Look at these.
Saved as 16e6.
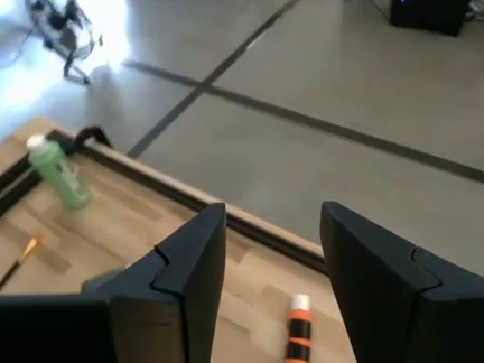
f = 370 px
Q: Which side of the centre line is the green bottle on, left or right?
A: left
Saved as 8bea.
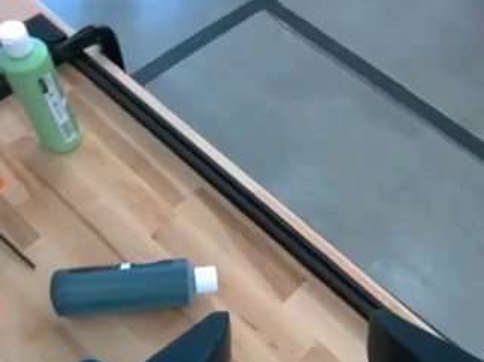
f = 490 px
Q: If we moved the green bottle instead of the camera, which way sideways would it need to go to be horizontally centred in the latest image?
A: right
